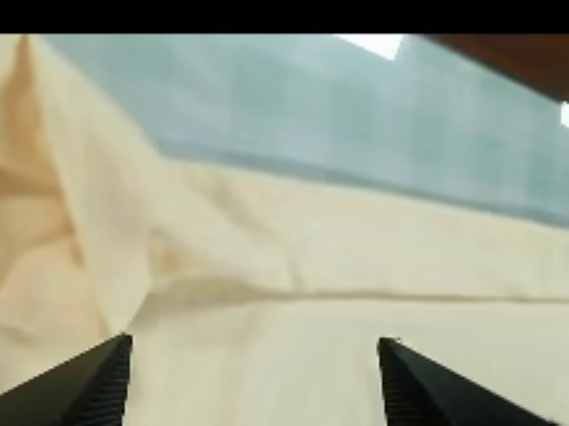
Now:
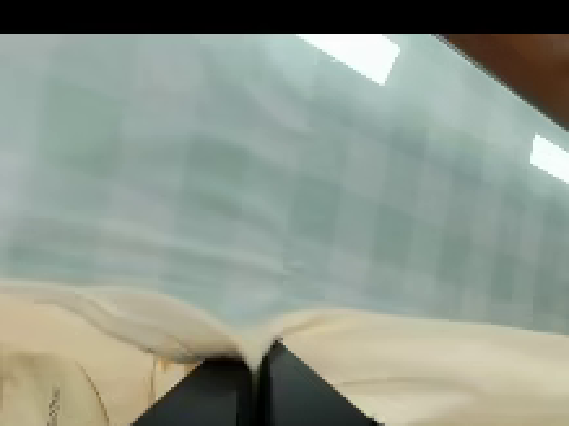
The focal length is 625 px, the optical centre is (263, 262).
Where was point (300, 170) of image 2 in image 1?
[228, 148]
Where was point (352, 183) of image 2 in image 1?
[291, 156]
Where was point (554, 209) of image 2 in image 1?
[535, 161]
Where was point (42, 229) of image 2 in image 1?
out of view
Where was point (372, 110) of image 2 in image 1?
[310, 76]
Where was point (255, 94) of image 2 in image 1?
[169, 73]
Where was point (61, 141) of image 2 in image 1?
out of view
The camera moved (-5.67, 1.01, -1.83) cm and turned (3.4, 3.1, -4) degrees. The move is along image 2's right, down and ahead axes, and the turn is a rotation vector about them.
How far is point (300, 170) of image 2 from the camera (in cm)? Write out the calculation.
In image 1: (228, 148)
Lens distortion: small
Without the rotation = (228, 148) rotated by (-3.4, -3.1, 4) degrees = (201, 182)
Parallax in x = 201 − 300 = -99 px
Pixels from centre = 201 − 263 = -62 px
Depth = (focal length × move right − pixels from centre × move ahead) / parallax = (625 × (-5.67) − (-62) × (-1.83)) / (-99) = (-3543.75 − 113.46) / (-99) = -3657.21 / (-99) = 36.9 cm
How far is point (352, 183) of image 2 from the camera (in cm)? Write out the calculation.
In image 1: (291, 156)
Lens distortion: small
Without the rotation = (291, 156) rotated by (-3.4, -3.1, 4) degrees = (263, 195)
Parallax in x = 263 − 352 = -89 px
Pixels from centre = 263 − 263 = 0 px
Depth = (focal length × move right − pixels from centre × move ahead) / parallax = (625 × (-5.67) − 0 × (-1.83)) / (-89) = (-3543.75 − 0) / (-89) = -3543.75 / (-89) = 39.8 cm
